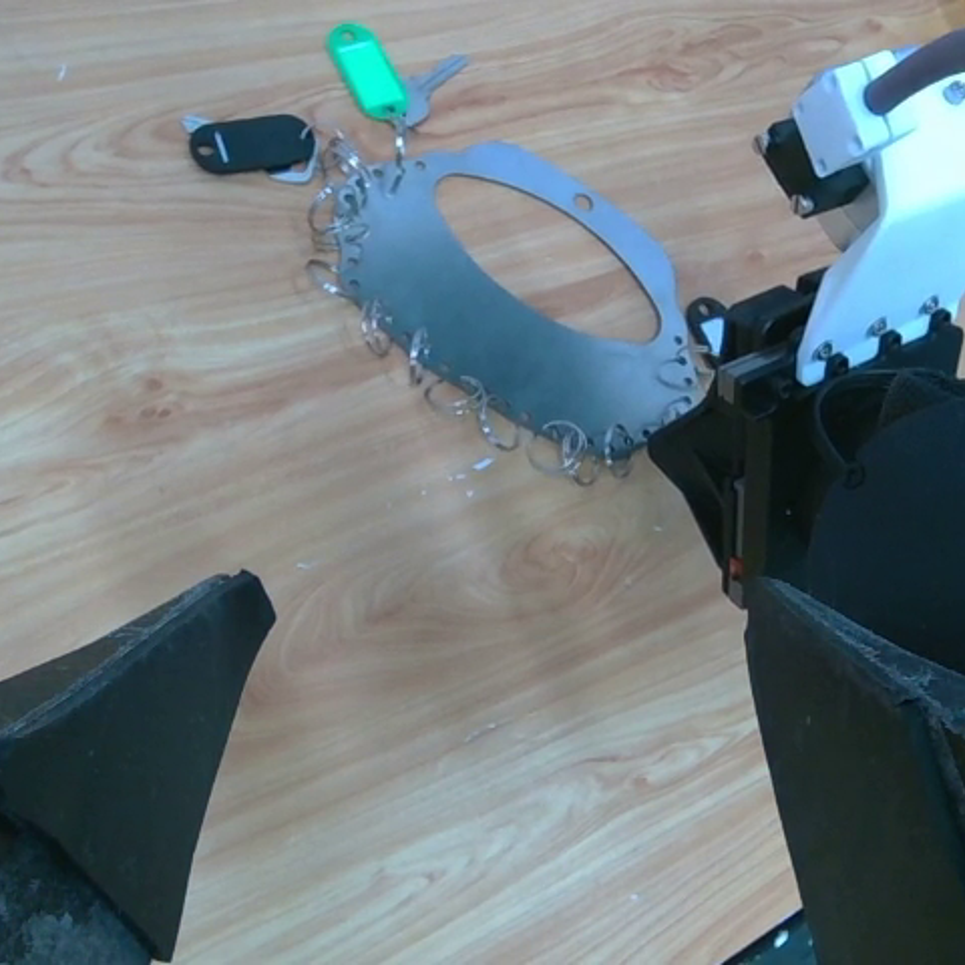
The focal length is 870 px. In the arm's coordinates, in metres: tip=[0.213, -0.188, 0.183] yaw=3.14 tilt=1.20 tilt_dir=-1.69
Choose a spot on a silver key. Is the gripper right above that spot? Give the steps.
Silver key: at (425, 81)
Spot straight below the gripper: (352, 673)
Error right in the image: about 0.016 m
Error up in the image: about 0.252 m
Image right, in the arm's axes = (cos(yaw), sin(yaw)) = (cos(3.14), sin(3.14)) = (-1.000, 0.002)
Image up, in the arm's axes = (-sin(yaw), cos(yaw)) = (-0.002, -1.000)
Move = error right * image right + error up * image up = 0.016 * (-1.000, 0.002) + 0.252 * (-0.002, -1.000) = (-0.017, -0.252) m
Goal = tip + move = (0.213, -0.188) + (-0.017, -0.252) = (0.196, -0.440) m
Distance to move = sqrt((-0.017)^2 + (-0.252)^2) = 0.253 m
Lined up (within 0.02 m)? 0.253 >= 0.02, so no
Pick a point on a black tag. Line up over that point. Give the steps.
Black tag: at (258, 141)
Spot straight below the gripper: (352, 673)
Error right in the image: about -0.050 m
Error up in the image: about 0.202 m
Image right, in the arm's axes = (cos(yaw), sin(yaw)) = (cos(3.14), sin(3.14)) = (-1.000, 0.002)
Image up, in the arm's axes = (-sin(yaw), cos(yaw)) = (-0.002, -1.000)
Move = error right * image right + error up * image up = -0.050 * (-1.000, 0.002) + 0.202 * (-0.002, -1.000) = (0.050, -0.202) m
Goal = tip + move = (0.213, -0.188) + (0.050, -0.202) = (0.263, -0.390) m
Distance to move = sqrt(0.050^2 + (-0.202)^2) = 0.208 m
Lined up before the move (within 0.02 m)? 0.208 >= 0.02, so no
